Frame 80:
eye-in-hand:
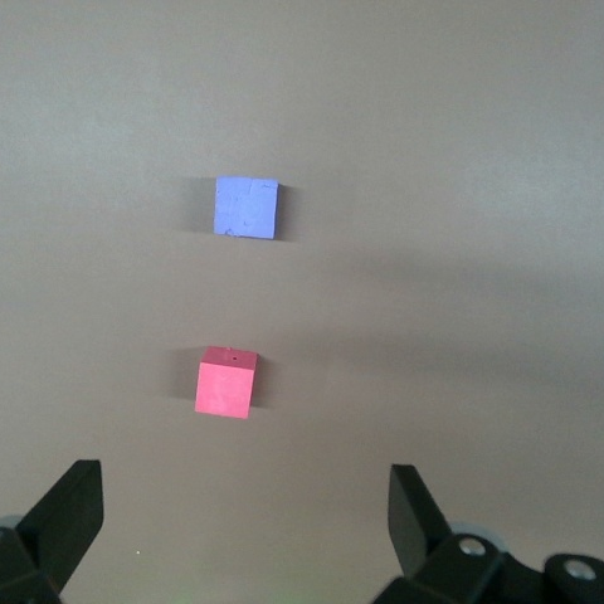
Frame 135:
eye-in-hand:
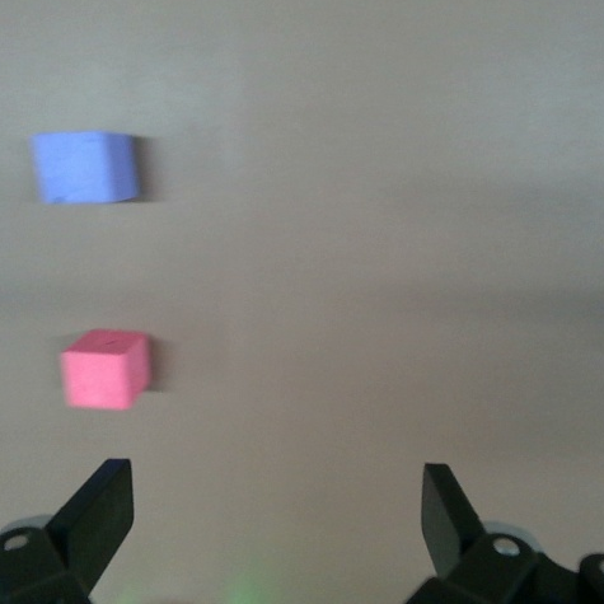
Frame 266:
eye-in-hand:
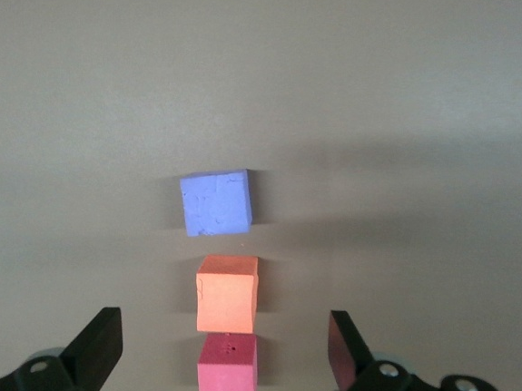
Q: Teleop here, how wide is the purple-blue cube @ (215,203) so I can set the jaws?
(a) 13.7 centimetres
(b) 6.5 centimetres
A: (b)
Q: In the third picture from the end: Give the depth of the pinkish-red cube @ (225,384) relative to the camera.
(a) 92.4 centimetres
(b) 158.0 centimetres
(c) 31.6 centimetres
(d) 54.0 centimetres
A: (d)
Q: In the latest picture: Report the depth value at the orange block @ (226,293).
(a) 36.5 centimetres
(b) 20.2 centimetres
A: (a)
